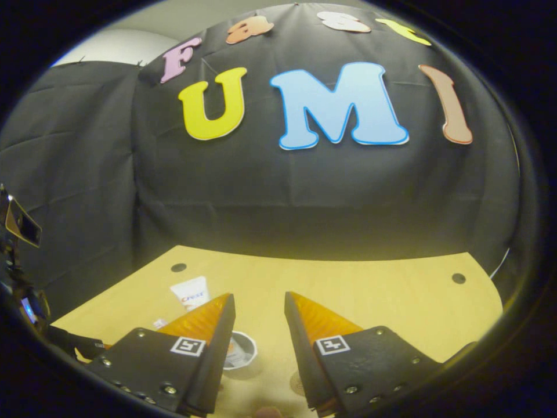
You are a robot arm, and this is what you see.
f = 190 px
Could you estimate how far the surface at column 198, row 263 is from the camera (cm)?
54.0 centimetres
What margin of depth does the surface at column 301, row 139 have over the surface at column 386, row 309 (cm)?
19.5 centimetres
depth from camera for the surface at column 125, row 160
Give it in cm.
66.4 centimetres
I'd like the distance from the camera to the surface at column 244, row 312. Give it in cm.
33.2 centimetres
From the camera, how far is the surface at column 153, row 122 (cm)?
62.4 centimetres
